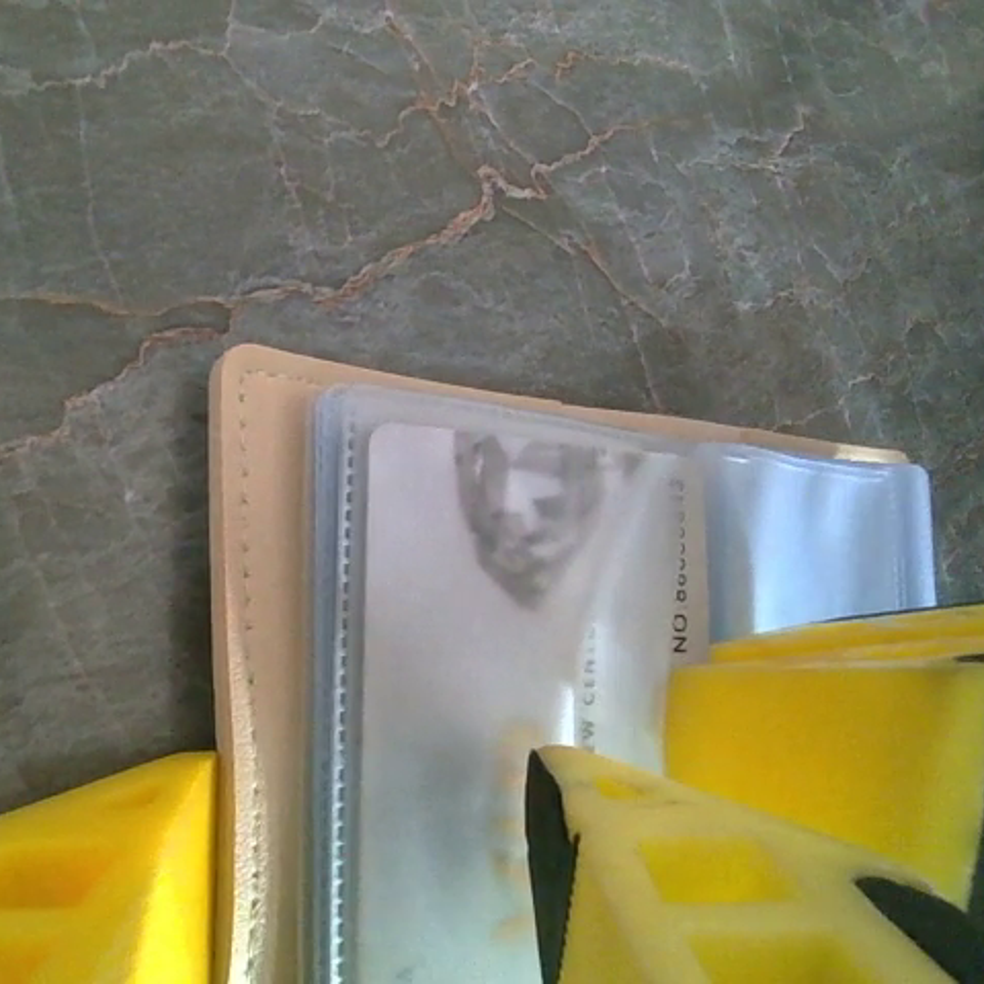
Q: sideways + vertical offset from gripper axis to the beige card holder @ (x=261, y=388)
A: Left: 1.7 centimetres / up: 3.9 centimetres.
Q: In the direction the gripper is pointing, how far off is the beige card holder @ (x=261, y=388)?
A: 3.0 centimetres.
